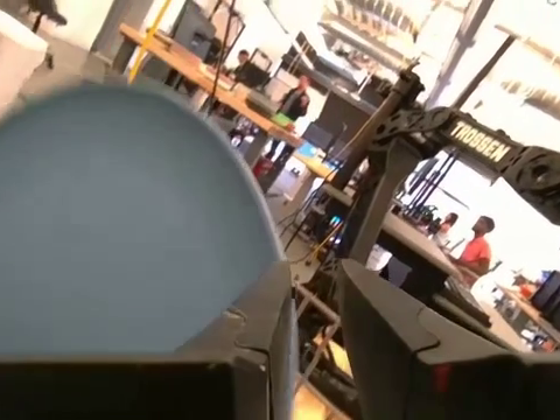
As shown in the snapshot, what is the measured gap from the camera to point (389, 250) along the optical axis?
1.061 metres

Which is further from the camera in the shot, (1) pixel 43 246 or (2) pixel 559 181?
(2) pixel 559 181

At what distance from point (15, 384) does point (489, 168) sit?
0.488 metres

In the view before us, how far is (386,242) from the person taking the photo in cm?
106.0

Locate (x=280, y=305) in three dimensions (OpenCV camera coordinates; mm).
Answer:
(0, 19, 76)

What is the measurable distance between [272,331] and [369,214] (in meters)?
0.517

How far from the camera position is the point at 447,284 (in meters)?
1.072

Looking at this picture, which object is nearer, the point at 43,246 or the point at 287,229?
the point at 43,246

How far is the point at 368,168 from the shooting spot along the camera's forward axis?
1.960 feet

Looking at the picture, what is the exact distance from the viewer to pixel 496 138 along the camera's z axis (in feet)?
1.458

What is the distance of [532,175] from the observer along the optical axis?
0.378m

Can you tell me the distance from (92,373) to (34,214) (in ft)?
0.520

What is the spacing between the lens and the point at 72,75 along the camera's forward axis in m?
4.110

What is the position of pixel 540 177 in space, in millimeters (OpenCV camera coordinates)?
(258, -32, 371)

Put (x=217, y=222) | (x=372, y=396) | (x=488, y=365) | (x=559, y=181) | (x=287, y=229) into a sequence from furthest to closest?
(x=287, y=229)
(x=559, y=181)
(x=217, y=222)
(x=372, y=396)
(x=488, y=365)

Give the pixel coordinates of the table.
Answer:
(425, 244)

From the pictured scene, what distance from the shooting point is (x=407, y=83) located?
3.427 ft

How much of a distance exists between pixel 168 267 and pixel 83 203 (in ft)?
0.156
